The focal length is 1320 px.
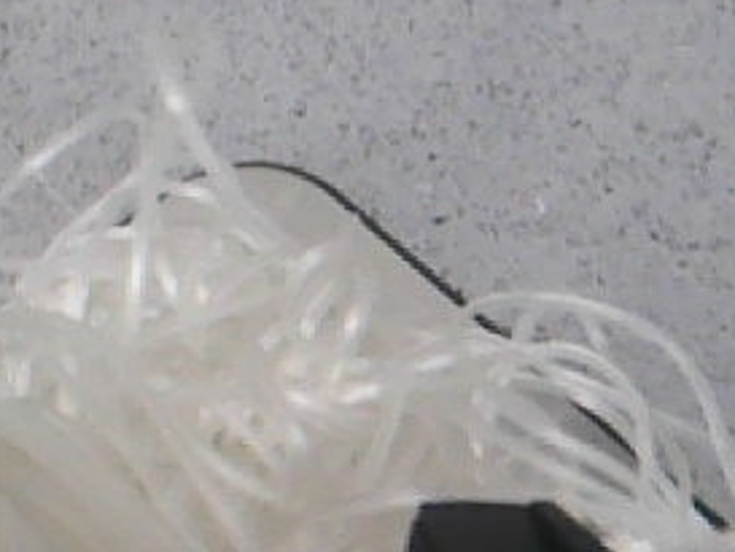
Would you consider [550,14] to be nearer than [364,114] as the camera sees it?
No

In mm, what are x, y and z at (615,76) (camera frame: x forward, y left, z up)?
(314, -56, 46)

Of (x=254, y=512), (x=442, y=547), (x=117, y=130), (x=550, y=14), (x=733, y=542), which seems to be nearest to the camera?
(x=442, y=547)

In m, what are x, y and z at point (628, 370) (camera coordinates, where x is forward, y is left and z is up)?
(0.268, -0.051, -0.018)

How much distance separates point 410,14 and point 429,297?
12.7 cm

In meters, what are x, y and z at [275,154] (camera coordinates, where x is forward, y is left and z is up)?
(0.294, 0.020, 0.027)

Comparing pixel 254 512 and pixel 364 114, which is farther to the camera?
pixel 364 114

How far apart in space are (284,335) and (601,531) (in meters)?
0.051

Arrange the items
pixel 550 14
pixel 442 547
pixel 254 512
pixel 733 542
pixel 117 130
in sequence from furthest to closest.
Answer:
1. pixel 550 14
2. pixel 117 130
3. pixel 733 542
4. pixel 254 512
5. pixel 442 547

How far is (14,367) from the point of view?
0.555ft

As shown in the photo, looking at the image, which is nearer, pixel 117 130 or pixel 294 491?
pixel 294 491

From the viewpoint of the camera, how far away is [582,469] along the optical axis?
0.207 meters

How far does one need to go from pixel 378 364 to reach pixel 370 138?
0.392 feet

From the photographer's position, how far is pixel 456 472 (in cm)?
18.4

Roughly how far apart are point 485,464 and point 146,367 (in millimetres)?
51

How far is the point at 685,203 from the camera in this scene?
0.962ft

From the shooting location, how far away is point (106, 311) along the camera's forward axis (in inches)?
7.02

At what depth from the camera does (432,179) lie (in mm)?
293

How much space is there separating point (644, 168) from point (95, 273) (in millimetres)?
152

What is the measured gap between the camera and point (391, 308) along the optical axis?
0.201 meters

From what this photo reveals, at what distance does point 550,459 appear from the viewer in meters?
0.203

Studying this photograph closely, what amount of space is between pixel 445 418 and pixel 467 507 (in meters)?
0.076

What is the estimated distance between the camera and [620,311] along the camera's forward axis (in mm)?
273
